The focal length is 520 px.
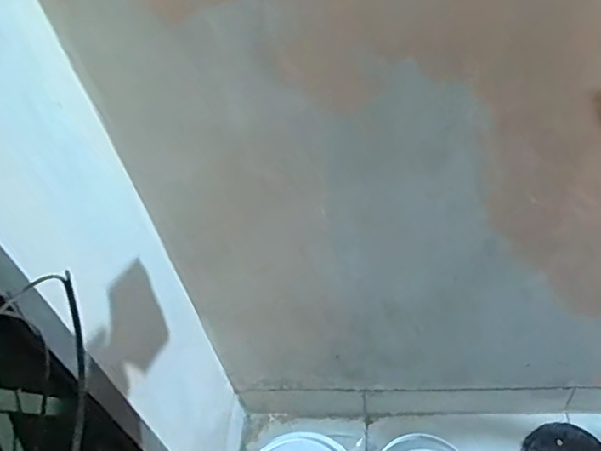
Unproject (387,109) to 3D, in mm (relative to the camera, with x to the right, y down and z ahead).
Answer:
(96, -124, 559)

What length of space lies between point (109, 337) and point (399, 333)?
16.79 inches

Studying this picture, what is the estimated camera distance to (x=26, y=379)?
0.488 m

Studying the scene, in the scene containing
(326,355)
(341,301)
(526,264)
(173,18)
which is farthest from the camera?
(326,355)

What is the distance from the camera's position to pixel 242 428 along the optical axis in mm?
1019

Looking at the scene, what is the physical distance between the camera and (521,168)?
1.880ft

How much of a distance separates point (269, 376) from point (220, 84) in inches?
21.46

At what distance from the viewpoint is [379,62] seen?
0.527 m

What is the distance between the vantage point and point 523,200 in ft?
1.980

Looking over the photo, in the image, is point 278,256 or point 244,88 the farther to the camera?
point 278,256

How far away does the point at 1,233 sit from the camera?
0.437m

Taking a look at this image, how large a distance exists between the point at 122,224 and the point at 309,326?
327 mm

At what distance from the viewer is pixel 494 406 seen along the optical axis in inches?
38.27

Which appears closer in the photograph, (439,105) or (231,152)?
(439,105)

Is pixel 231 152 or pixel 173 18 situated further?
pixel 231 152

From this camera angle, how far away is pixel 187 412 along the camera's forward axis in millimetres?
786

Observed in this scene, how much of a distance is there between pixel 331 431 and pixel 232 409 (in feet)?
0.616

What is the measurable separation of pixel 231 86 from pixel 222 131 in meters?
0.057

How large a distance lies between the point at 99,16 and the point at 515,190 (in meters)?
0.463

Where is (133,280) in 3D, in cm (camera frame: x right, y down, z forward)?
(-18.8, 6.6, 67.1)

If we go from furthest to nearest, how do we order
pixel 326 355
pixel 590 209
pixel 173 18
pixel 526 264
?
pixel 326 355 → pixel 526 264 → pixel 590 209 → pixel 173 18

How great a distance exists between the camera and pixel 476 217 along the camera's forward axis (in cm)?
64.0

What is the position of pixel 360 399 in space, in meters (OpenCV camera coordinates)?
(0.117, 0.326, 0.966)
